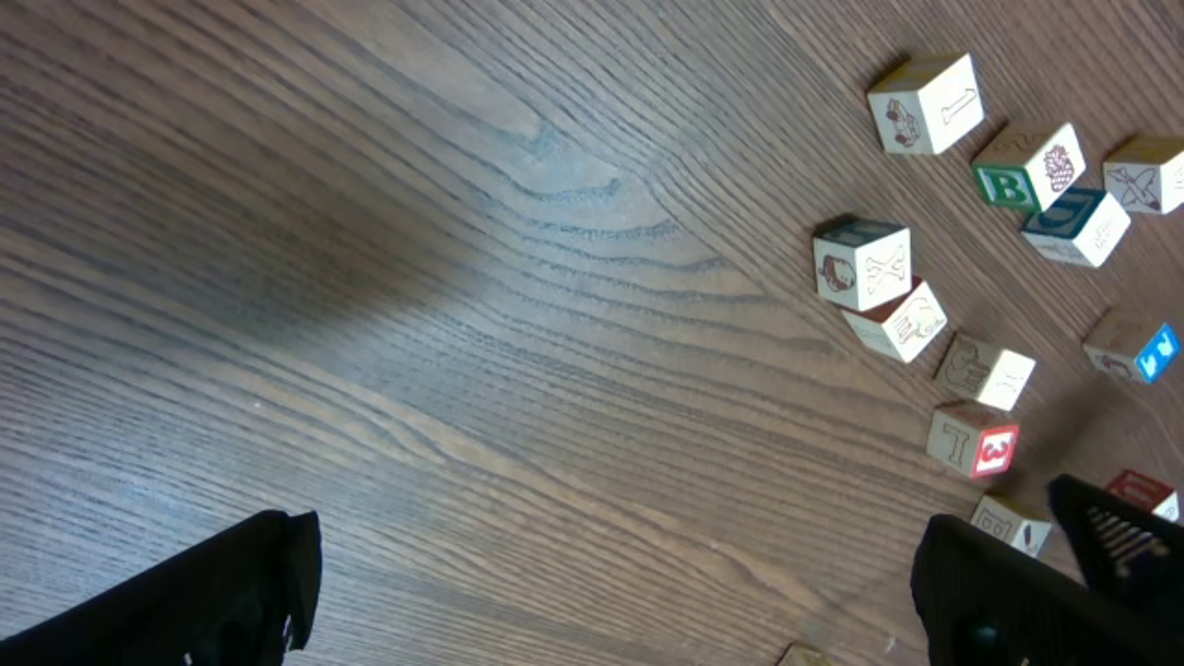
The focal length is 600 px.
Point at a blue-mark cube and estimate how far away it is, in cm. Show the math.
Pixel: (1133, 343)
Opposite edges: (1122, 377), (1142, 315)
Size in pixels = √((1142 - 1122)² + (377 - 315)²) = 65 px
Actual size ≈ 4.0 cm
Depth = focal length × actual size / size in pixels = 600 × 4.0 / 65 = 36.9 cm
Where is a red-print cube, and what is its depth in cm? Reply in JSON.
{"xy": [972, 433], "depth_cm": 33.4}
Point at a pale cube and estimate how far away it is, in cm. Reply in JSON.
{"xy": [927, 98], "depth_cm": 24.9}
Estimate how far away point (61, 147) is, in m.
0.180
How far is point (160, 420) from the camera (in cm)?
21.3
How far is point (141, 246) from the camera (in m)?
0.195
